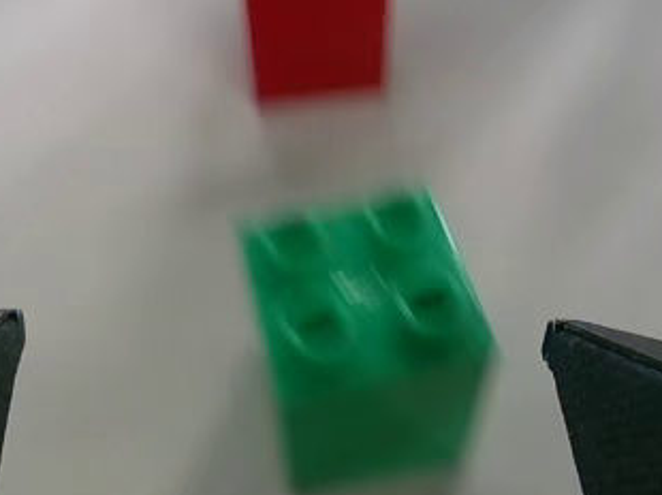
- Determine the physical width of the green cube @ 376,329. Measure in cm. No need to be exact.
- 3 cm
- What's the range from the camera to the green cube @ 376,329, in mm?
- 119 mm
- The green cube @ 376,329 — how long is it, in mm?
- 44 mm
